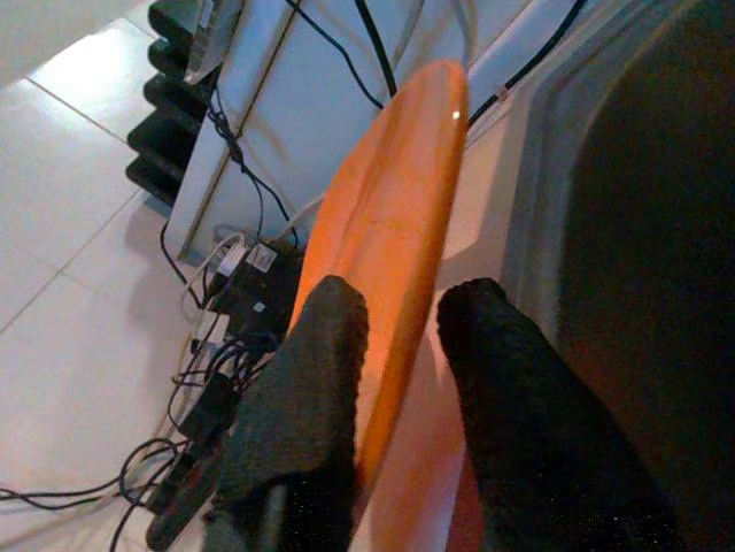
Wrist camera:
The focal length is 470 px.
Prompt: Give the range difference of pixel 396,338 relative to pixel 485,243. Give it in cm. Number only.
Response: -20.8

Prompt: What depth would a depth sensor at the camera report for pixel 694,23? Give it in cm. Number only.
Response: 25.2

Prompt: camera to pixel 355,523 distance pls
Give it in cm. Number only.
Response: 6.3

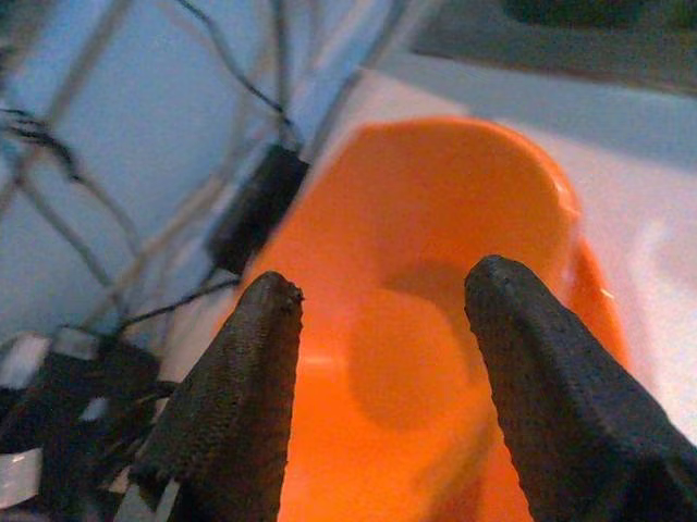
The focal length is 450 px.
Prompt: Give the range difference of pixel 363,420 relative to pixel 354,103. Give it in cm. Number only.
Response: -20.1

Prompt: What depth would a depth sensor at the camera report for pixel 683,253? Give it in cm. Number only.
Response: 16.2

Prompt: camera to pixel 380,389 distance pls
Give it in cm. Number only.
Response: 22.7

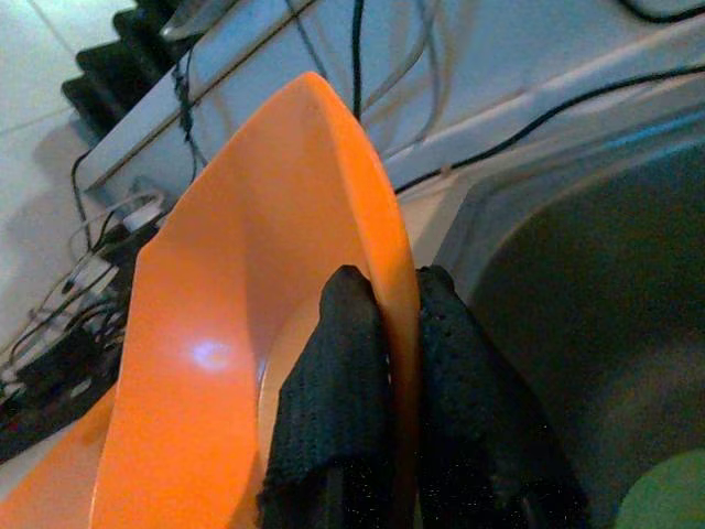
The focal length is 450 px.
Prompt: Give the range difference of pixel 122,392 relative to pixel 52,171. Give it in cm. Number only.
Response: -50.2

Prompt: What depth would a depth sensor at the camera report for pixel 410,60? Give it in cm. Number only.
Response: 38.8

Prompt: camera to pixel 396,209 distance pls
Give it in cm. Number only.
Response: 8.6

